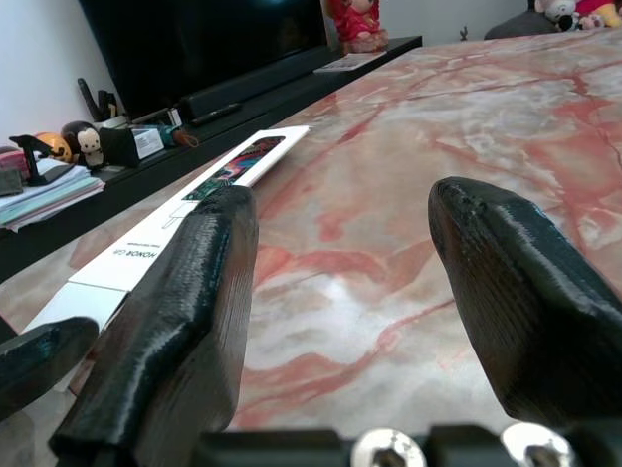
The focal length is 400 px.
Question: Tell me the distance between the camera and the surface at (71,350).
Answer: 18.7 centimetres

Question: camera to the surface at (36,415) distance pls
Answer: 20.3 centimetres

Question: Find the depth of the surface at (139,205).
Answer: 42.9 centimetres

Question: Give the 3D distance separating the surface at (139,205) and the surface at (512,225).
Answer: 42.2 centimetres

